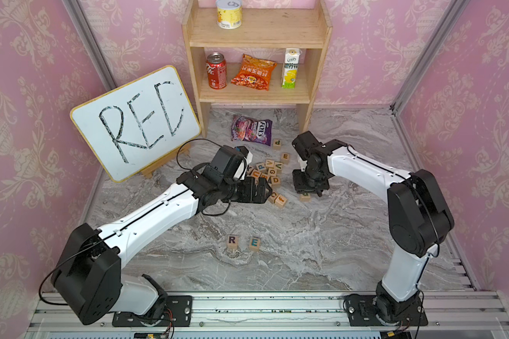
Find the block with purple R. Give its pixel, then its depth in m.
(233, 242), 0.844 m
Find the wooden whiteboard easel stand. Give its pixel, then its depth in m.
(148, 173), 0.976 m
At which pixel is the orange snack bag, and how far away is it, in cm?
(257, 73), 98.2 cm
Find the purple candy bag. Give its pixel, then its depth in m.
(243, 128), 1.105 m
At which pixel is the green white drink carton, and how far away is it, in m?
(291, 61), 0.910 m
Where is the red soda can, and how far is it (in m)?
(216, 64), 0.910 m
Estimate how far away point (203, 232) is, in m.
0.890
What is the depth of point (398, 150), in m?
1.094
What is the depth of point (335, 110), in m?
1.219
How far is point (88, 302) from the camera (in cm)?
41.3
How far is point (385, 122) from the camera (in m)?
1.195
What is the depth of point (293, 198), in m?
0.962
